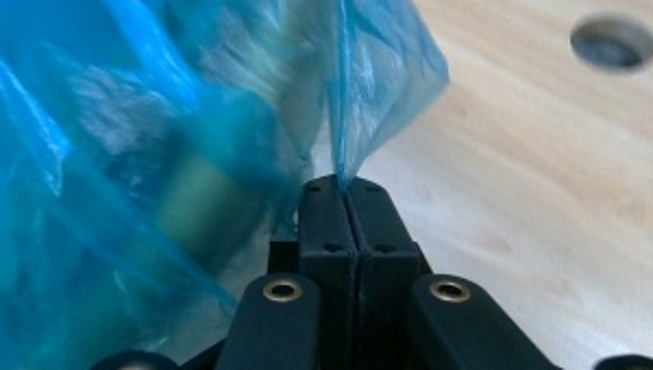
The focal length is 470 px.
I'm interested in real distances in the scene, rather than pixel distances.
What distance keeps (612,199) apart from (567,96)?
7.2 centimetres

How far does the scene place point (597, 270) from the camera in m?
0.251

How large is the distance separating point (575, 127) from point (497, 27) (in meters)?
0.093

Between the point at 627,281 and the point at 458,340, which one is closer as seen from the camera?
the point at 458,340

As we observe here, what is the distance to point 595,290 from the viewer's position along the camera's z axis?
9.69 inches

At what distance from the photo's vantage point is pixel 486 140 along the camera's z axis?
295 millimetres

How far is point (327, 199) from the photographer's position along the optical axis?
10.1cm

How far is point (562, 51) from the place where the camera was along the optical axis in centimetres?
32.4

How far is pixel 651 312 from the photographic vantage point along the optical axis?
0.239 meters

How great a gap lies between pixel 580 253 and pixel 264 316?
0.779ft

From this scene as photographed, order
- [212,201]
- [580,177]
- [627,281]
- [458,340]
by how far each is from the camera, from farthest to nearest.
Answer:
[580,177] → [627,281] → [212,201] → [458,340]

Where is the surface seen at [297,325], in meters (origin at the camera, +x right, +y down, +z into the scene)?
(-0.004, 0.019, 0.064)

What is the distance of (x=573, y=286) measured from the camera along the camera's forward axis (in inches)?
9.76

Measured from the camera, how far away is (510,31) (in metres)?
0.336

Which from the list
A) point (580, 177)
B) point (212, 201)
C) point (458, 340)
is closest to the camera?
point (458, 340)

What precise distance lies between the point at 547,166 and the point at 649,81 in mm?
91

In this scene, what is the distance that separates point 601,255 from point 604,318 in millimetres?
33

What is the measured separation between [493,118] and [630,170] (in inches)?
3.10

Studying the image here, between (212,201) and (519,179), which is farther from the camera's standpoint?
(519,179)

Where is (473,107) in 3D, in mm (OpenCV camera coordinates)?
(92, -49, 308)

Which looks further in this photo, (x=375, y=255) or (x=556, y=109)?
(x=556, y=109)

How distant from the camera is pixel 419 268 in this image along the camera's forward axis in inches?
3.15

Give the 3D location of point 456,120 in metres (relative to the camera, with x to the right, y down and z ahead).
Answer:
(0.080, -0.040, 0.304)
